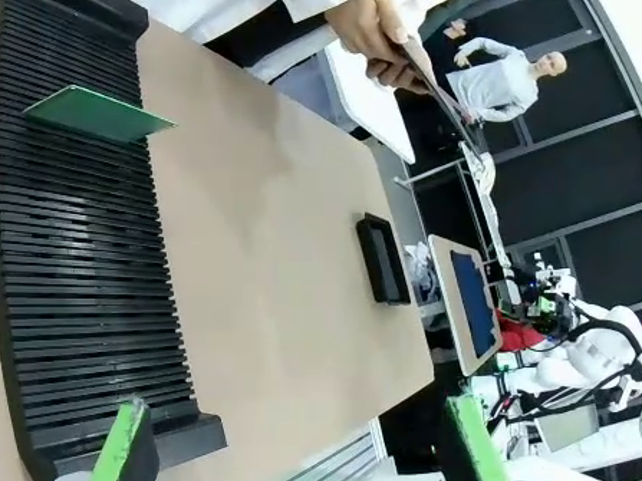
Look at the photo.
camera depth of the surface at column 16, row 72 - 0.376 metres
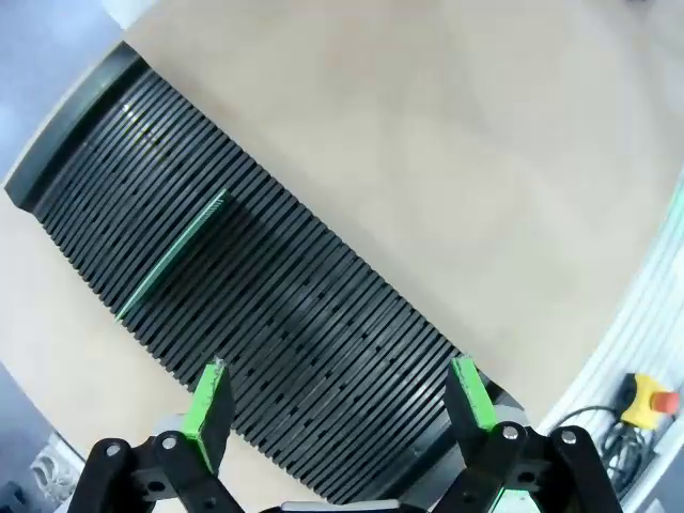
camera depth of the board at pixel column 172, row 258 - 0.297 metres
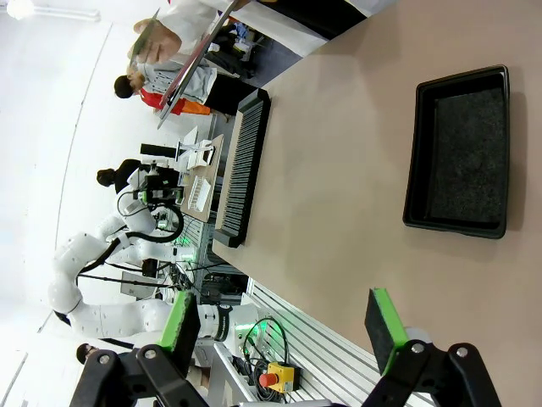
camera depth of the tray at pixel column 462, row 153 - 0.303 metres
